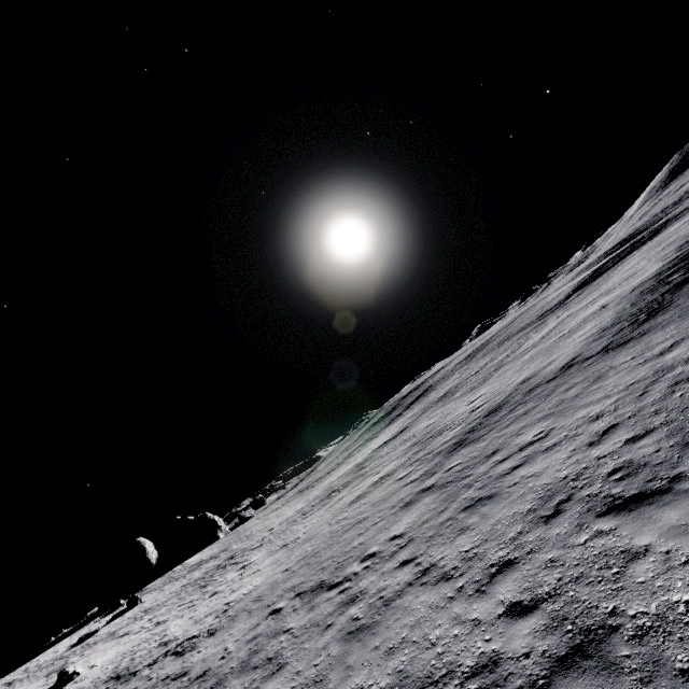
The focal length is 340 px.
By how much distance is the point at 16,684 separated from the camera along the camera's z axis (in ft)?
94.4

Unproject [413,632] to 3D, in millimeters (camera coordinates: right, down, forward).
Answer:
(1206, 5003, 5984)

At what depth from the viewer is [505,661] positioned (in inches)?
170

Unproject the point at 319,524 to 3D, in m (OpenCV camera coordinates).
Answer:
(-1.53, 10.92, 20.86)

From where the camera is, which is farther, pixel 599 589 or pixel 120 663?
pixel 120 663

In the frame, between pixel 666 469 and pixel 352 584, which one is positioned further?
pixel 352 584

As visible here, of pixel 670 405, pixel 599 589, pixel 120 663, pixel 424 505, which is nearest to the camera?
pixel 599 589

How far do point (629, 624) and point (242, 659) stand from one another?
1008 cm

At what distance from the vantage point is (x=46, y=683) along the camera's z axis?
23.7m

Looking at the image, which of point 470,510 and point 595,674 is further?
point 470,510

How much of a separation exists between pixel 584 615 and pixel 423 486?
375 inches

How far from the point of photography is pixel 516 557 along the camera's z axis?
5.97 metres

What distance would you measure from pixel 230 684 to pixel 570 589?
884cm

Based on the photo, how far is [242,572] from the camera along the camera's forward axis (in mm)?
22375

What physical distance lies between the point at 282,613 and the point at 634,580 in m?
10.4

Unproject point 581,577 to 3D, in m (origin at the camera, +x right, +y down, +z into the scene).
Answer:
(3.23, 3.17, 4.69)

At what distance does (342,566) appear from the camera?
11250mm

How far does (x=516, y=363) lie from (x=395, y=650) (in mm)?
21552

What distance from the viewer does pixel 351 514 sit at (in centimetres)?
1764

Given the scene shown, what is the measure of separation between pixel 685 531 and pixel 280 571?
16447 mm

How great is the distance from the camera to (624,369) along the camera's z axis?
10.2m

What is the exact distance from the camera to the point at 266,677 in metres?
7.89

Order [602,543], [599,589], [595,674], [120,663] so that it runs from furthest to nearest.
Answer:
1. [120,663]
2. [602,543]
3. [599,589]
4. [595,674]
